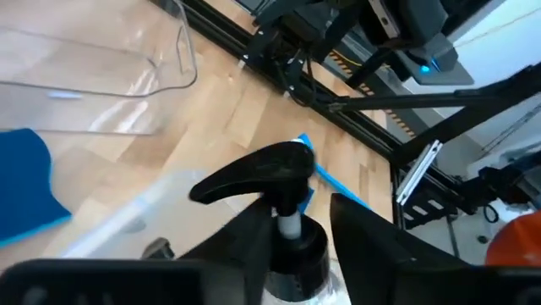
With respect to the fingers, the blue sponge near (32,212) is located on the left.
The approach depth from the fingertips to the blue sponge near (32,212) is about 0.124 metres.
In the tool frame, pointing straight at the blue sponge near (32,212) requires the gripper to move down.
